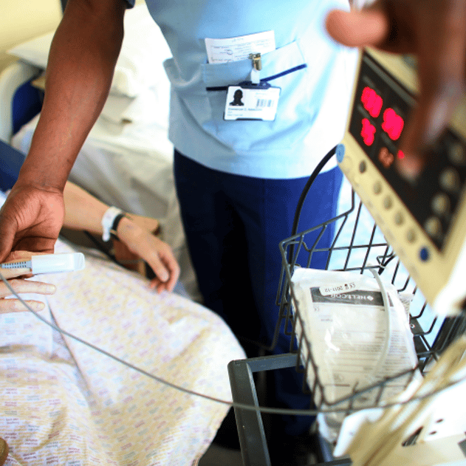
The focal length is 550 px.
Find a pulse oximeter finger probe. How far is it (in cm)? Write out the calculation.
Location: (50, 263)
Endpoints: (0, 266), (84, 261)
Size in pixels = √((84 - 0)² + (266 - 261)²) = 84 px
True size ≈ 11.5 cm
Depth = focal length × true size / size in pixels = 550 × 11.5 / 84 = 75.3 cm
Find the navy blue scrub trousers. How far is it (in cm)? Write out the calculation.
Location: (252, 252)
Endpoints: (234, 174), (287, 433)
Size in pixels = √((287 - 234)² + (433 - 174)²) = 264 px
True size ≈ 56.7 cm
Depth = focal length × true size / size in pixels = 550 × 56.7 / 264 = 118.1 cm
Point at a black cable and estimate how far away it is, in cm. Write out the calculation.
Location: (303, 198)
Endpoints: (287, 261), (334, 148)
Size in pixels = √((334 - 287)² + (261 - 148)²) = 122 px
True size ≈ 15.8 cm
Depth = focal length × true size / size in pixels = 550 × 15.8 / 122 = 71.2 cm
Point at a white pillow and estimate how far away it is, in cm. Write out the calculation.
Location: (131, 55)
Endpoints: (7, 52), (170, 53)
Size in pixels = √((170 - 7)² + (53 - 52)²) = 163 px
True size ≈ 49.8 cm
Depth = focal length × true size / size in pixels = 550 × 49.8 / 163 = 168.0 cm
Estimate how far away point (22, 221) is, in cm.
85.3
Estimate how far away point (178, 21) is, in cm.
92.0
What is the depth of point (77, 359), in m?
1.098
